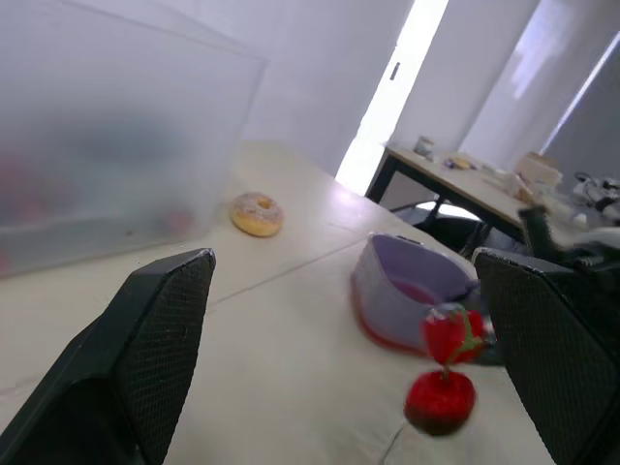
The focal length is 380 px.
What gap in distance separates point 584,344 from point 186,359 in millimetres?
74

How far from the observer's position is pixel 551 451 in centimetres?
7.1

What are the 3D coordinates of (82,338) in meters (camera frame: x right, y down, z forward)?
(-0.037, 0.017, 0.060)

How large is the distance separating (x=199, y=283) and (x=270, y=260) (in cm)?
40.4

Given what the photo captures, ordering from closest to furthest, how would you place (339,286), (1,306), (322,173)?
1. (1,306)
2. (339,286)
3. (322,173)

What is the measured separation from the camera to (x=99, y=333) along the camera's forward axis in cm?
6.0

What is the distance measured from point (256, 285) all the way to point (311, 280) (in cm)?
8.1

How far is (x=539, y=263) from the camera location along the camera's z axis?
8.2 cm

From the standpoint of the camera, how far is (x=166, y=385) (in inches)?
2.73

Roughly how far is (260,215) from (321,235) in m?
0.12

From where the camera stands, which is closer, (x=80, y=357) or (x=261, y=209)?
(x=80, y=357)

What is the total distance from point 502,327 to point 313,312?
34.8 cm

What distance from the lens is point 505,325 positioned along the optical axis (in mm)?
89

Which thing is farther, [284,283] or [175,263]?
[284,283]

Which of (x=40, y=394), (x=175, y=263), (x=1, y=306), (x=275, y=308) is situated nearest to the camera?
(x=40, y=394)

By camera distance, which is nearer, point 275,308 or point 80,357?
point 80,357

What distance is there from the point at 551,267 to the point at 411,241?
471mm

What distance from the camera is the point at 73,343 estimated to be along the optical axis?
6.0cm

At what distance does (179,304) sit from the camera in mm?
77

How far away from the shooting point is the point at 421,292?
539 mm

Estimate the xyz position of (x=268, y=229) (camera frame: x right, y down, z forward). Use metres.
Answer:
(-0.059, -0.004, 0.531)

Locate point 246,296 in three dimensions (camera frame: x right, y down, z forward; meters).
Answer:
(-0.070, 0.070, 0.411)

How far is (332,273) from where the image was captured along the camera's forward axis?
517 mm
